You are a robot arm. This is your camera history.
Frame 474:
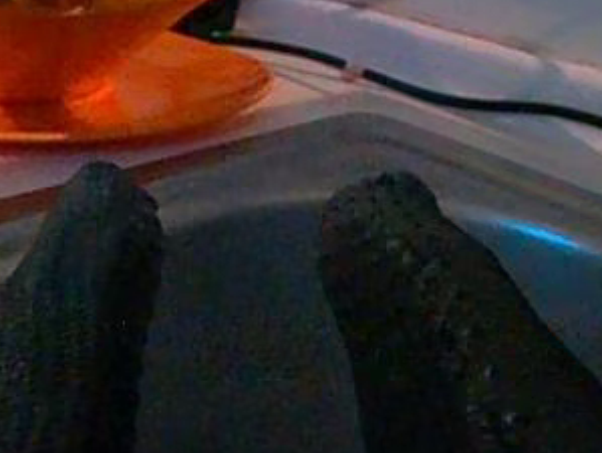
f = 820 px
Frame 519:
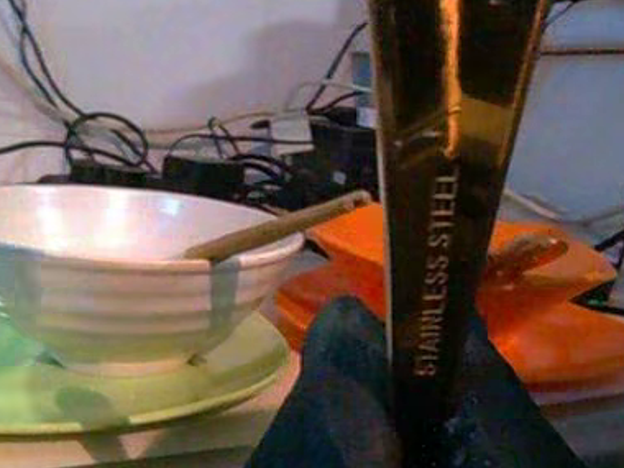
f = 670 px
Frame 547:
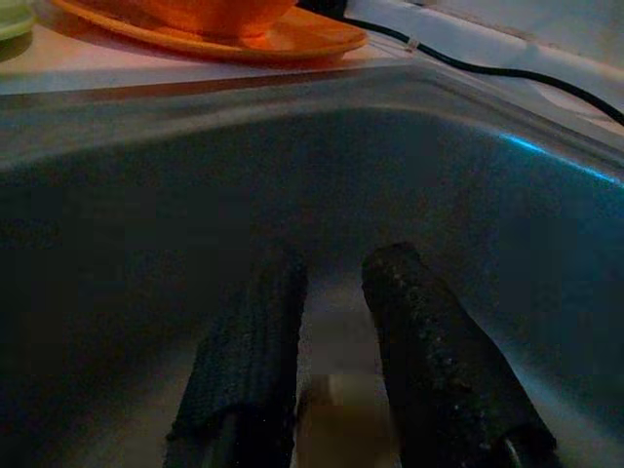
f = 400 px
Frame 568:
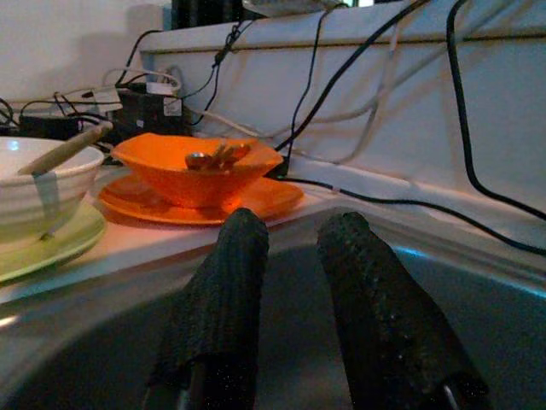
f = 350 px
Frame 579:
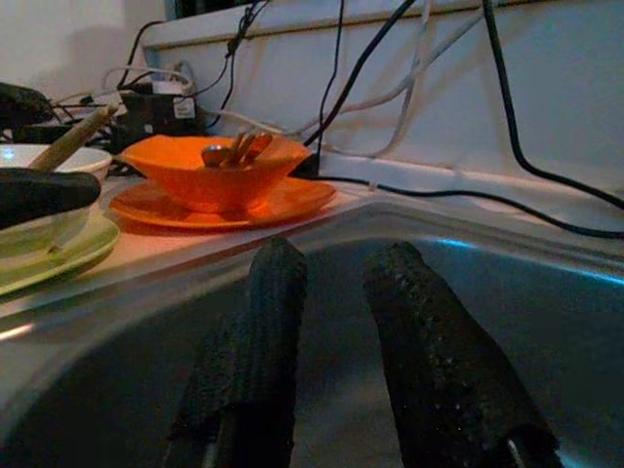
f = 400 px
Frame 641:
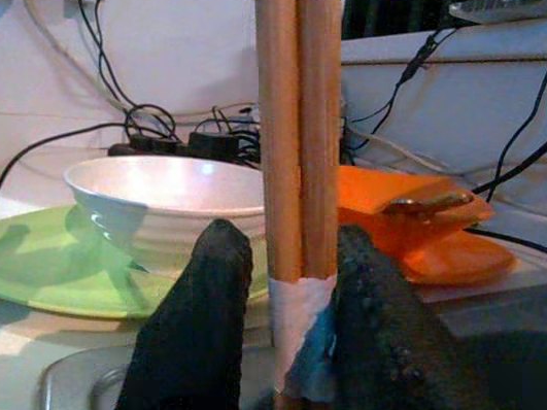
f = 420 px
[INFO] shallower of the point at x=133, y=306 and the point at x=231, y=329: the point at x=231, y=329
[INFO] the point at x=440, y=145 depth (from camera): 560 mm
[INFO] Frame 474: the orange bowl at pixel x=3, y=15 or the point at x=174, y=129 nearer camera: the orange bowl at pixel x=3, y=15
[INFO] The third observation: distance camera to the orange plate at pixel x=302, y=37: 284 mm
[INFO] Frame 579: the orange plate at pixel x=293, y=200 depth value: 393 mm
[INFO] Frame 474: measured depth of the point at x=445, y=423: 71 mm
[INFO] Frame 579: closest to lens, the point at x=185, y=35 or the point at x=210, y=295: the point at x=210, y=295
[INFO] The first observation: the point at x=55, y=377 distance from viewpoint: 63 mm
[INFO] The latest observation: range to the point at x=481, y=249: 360 mm
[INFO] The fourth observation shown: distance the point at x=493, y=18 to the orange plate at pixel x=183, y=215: 345 mm
